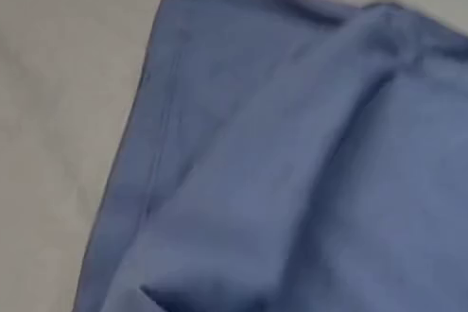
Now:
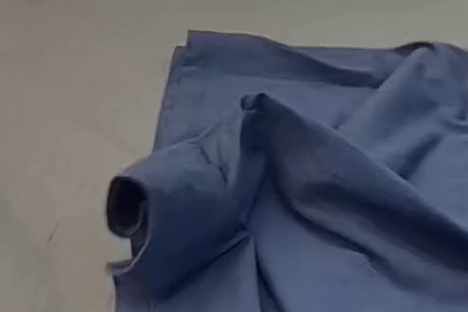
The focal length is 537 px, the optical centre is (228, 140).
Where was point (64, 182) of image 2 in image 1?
[72, 52]
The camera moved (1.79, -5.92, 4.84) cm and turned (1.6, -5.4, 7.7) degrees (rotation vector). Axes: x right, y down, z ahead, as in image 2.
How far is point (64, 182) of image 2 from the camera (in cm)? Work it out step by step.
In image 1: (72, 52)
Lens distortion: too large to triangulate
Depth ~ 29.1 cm
